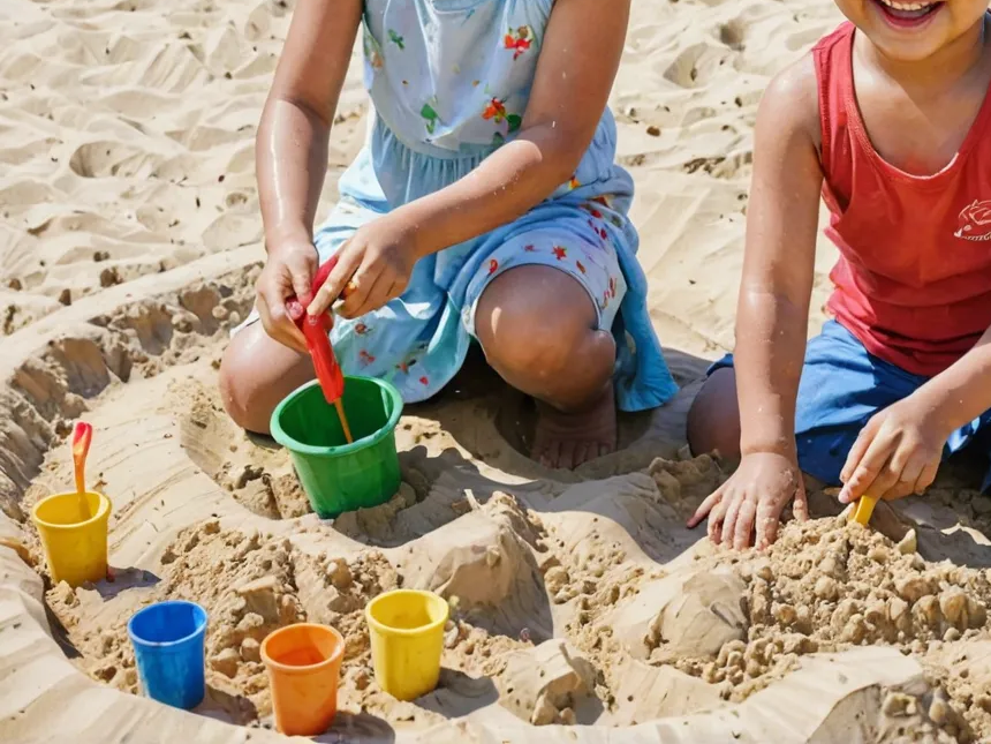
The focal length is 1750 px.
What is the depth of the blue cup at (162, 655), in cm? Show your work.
Edge pixels: (175, 600), (175, 707)
True size ≈ 13.6 cm
Size in the image = 707 − 600 = 107 px
Depth = focal length × true size ÷ size in the image = 1750 × 13.6 ÷ 107 = 222.4 cm
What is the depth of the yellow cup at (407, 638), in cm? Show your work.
Edge pixels: (407, 588), (407, 700)
True size ≈ 14.3 cm
Size in the image = 700 − 588 = 112 px
Depth = focal length × true size ÷ size in the image = 1750 × 14.3 ÷ 112 = 223.4 cm
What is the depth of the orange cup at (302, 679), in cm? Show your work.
Edge pixels: (302, 622), (302, 736)
True size ≈ 13.9 cm
Size in the image = 736 − 622 = 114 px
Depth = focal length × true size ÷ size in the image = 1750 × 13.9 ÷ 114 = 213.4 cm
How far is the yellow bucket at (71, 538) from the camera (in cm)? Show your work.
Edge pixels: (71, 492), (71, 586)
True size ≈ 13.5 cm
Size in the image = 586 − 492 = 94 px
Depth = focal length × true size ÷ size in the image = 1750 × 13.5 ÷ 94 = 251.3 cm
